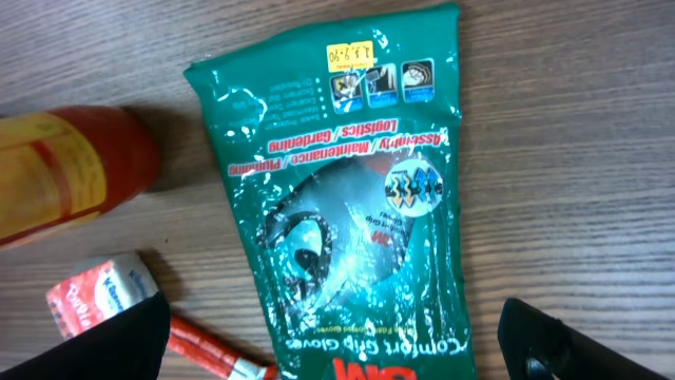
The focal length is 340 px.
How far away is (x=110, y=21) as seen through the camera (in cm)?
19.6

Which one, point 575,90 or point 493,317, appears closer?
point 575,90

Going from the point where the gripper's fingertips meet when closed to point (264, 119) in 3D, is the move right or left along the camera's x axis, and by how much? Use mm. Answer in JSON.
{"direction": "left", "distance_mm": 37}

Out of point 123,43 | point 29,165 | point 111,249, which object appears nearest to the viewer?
point 29,165

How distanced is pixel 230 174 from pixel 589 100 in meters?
0.191

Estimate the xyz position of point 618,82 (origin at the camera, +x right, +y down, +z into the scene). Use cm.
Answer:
(13.4, -5.0, 16.0)

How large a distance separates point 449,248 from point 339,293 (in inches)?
2.87

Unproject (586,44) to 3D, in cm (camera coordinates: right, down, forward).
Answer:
(11.7, -6.7, 15.7)

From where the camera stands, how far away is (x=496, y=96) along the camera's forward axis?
17.2 cm

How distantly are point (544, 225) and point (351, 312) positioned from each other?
0.406ft

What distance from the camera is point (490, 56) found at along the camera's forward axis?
166 mm

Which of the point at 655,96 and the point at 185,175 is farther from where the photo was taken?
the point at 185,175

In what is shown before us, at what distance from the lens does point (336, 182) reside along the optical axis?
0.189 meters

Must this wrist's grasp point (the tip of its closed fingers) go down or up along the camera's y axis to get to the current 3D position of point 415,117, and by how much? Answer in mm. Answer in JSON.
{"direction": "up", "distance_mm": 70}

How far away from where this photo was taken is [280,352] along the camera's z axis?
9.54 inches

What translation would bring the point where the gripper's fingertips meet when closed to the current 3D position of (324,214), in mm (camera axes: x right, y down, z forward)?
(-5, -20, 103)

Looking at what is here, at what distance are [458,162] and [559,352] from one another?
0.127 m

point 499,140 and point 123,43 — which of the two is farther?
point 123,43

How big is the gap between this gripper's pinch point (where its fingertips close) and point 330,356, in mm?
159

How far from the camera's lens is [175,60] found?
19.7cm

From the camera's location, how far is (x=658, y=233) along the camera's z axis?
179 mm

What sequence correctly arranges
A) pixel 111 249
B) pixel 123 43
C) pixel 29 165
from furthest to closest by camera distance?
pixel 111 249, pixel 123 43, pixel 29 165

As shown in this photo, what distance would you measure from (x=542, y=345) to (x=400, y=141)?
0.117 metres

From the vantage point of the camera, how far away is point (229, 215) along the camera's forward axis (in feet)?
0.739

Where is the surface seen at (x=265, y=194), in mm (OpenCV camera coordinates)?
(-40, 3, 200)

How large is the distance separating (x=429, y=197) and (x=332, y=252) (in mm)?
66

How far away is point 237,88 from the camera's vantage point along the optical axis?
18.0 centimetres
